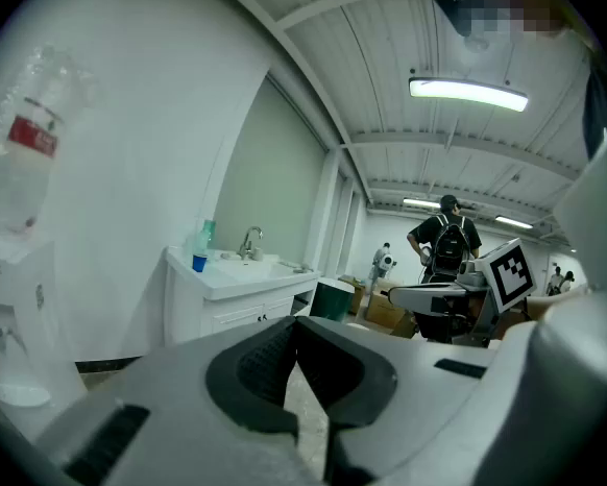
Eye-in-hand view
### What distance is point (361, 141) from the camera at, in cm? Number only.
223

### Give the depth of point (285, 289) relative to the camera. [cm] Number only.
90

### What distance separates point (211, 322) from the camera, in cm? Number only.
51

